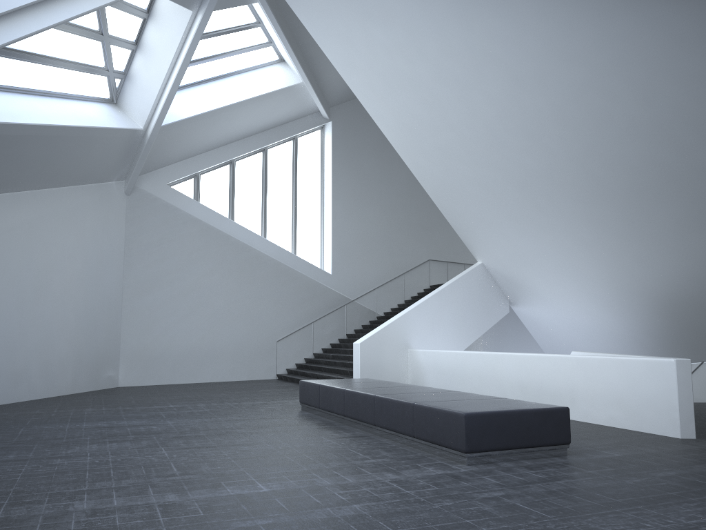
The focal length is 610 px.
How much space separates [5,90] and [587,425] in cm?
1275

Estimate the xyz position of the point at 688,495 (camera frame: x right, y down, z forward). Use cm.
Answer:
(298, 205, 544)

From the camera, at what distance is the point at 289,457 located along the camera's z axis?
23.6ft

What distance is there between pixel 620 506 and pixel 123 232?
1590 cm

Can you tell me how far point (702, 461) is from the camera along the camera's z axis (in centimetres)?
691

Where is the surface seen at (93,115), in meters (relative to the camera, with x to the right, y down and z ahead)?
(-6.28, -3.61, 14.79)

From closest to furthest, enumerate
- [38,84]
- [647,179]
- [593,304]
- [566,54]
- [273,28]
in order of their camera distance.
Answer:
[566,54] → [647,179] → [38,84] → [593,304] → [273,28]

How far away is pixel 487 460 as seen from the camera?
6807 mm

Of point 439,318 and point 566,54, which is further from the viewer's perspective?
point 439,318

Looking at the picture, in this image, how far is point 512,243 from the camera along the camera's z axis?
16.0 meters

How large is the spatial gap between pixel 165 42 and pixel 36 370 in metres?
8.30

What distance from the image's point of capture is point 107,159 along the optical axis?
1609cm

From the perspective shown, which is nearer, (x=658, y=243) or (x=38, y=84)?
(x=658, y=243)

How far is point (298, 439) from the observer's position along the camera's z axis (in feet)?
27.5

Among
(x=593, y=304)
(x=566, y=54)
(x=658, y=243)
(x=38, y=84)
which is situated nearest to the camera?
(x=566, y=54)

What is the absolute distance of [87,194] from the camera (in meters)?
16.1

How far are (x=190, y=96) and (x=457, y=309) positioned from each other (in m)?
10.0

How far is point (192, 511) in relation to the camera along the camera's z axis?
4.96 metres

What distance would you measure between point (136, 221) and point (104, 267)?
1966mm

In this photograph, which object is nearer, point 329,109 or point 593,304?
point 593,304

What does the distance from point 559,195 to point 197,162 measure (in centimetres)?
1185

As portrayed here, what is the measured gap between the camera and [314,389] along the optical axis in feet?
36.6

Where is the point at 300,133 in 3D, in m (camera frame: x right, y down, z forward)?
(-1.96, -4.87, 22.68)
